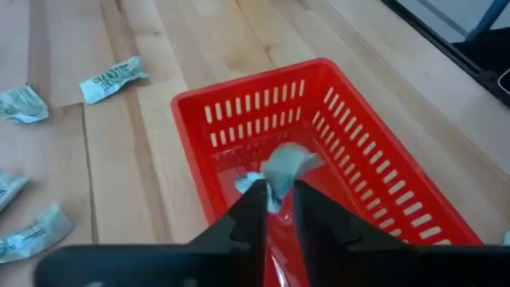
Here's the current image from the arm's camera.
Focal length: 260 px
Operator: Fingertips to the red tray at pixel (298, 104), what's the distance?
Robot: 0.11 metres.
